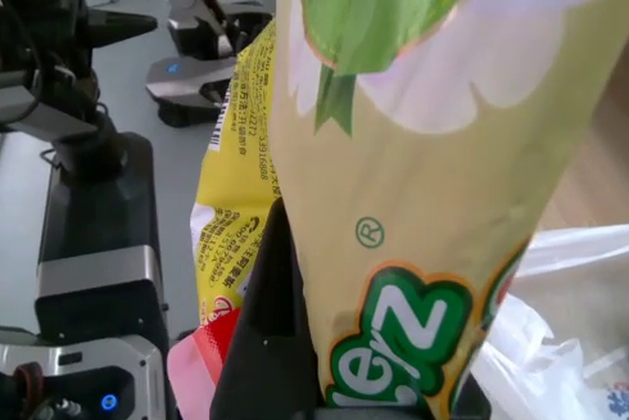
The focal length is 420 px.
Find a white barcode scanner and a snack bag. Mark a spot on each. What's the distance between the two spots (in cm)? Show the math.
White barcode scanner: pixel (186, 81), depth ≈ 152.1 cm
Snack bag: pixel (238, 190), depth ≈ 11.0 cm
Difference across the image ≈ 62.5 cm
Depth difference = 152.1 − 11.0 = 141.1 cm
Distance = √(difference across the image² + depth difference²) = √(62.5² + 141.1²) = 154.3 cm
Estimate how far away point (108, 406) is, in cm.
42.5
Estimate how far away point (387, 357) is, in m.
0.065
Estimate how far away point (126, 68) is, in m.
1.893
